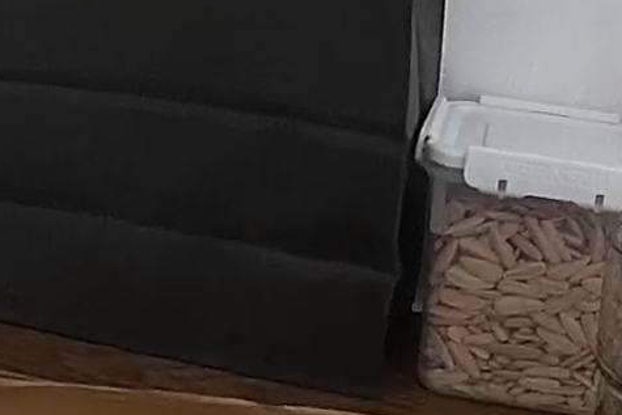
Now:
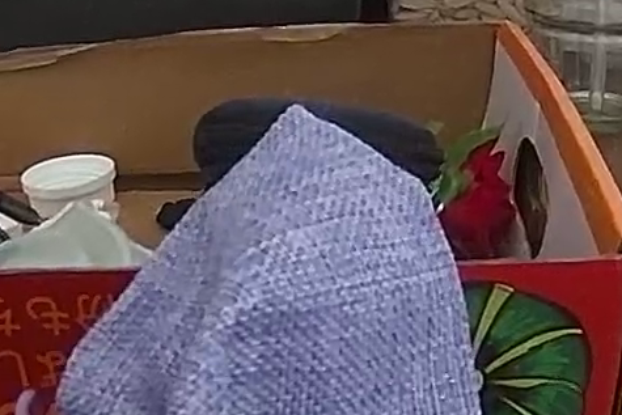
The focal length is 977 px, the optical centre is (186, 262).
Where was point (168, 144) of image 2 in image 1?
out of view
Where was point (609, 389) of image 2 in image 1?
out of view
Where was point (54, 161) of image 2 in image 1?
out of view
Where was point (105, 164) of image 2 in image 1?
out of view
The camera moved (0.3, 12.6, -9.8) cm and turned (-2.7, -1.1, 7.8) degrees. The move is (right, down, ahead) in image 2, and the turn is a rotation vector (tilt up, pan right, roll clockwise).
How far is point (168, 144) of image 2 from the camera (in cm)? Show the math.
Same point in image 1: out of view, so can't triangulate
Depth ≈ 43.5 cm
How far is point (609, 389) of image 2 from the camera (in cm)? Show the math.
Same point in image 1: out of view, so can't triangulate
Depth ≈ 20.2 cm
